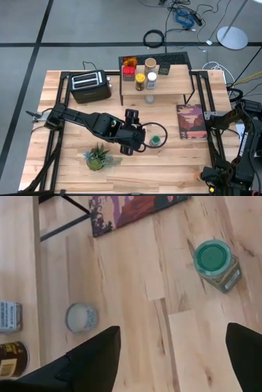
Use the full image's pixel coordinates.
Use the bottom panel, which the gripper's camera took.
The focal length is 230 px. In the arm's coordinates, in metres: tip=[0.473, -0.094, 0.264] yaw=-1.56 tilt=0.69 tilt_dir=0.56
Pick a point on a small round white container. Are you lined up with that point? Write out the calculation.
Small round white container: at (80, 317)
Spot straight below the gripper: (230, 346)
Offset right in the image ≈ -0.261 m
Offset up in the image ≈ 0.055 m
Image right, in the arm's axes = (cos(yaw), sin(yaw)) = (cos(-1.56), sin(-1.56)) = (0.011, -1.000)
Image up, in the arm's axes = (-sin(yaw), cos(yaw)) = (1.000, 0.011)
Move = offset right * image right + offset up * image up = -0.261 * (0.011, -1.000) + 0.055 * (1.000, 0.011) = (0.052, 0.262) m
Target = tip + move = (0.473, -0.094) + (0.052, 0.262) = (0.525, 0.168) m
Length of the move = sqrt(0.052^2 + 0.262^2) = 0.267 m
Lined up (within 0.02 m)? 0.267 >= 0.02, so no
